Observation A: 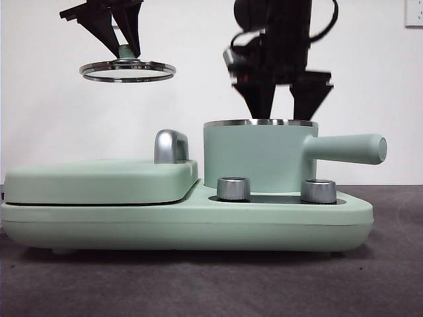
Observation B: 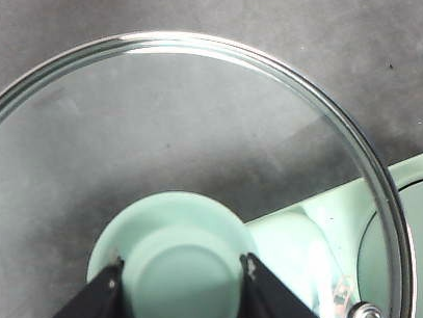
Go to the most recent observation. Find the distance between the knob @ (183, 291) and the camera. 4.2 in.
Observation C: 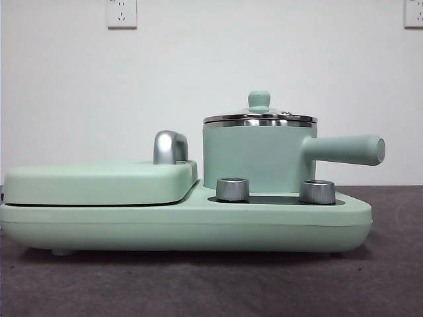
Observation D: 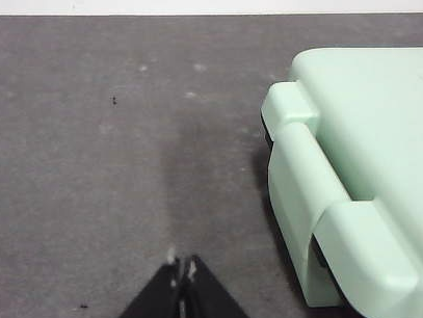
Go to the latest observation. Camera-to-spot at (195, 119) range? 16.8 in.
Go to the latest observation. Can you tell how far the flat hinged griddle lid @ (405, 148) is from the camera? 9.1 in.
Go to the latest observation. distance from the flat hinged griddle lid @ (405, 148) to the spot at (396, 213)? 1.8 in.
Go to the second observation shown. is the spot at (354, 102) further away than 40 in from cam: No.
